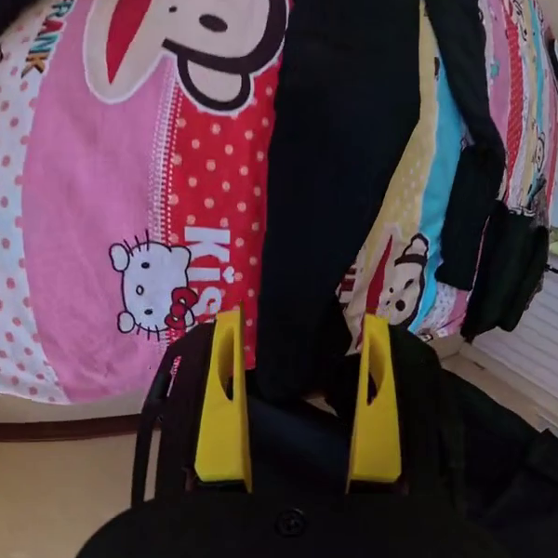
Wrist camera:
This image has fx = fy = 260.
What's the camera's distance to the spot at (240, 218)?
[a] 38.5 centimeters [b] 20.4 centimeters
b
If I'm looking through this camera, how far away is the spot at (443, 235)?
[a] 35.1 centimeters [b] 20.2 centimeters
a
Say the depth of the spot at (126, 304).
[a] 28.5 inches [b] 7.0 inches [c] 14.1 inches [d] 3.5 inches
b
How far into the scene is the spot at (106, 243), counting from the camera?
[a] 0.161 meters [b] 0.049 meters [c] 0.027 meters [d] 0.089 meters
a
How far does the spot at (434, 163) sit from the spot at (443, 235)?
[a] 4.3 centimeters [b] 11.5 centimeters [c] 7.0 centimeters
b
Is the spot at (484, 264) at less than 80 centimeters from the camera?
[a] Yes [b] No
a
